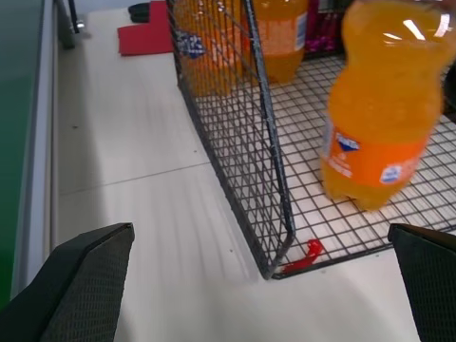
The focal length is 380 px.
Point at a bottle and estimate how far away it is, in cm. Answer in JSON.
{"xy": [408, 30], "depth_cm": 18.0}
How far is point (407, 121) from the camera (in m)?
0.21
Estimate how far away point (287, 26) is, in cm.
33.5
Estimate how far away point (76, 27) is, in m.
0.47
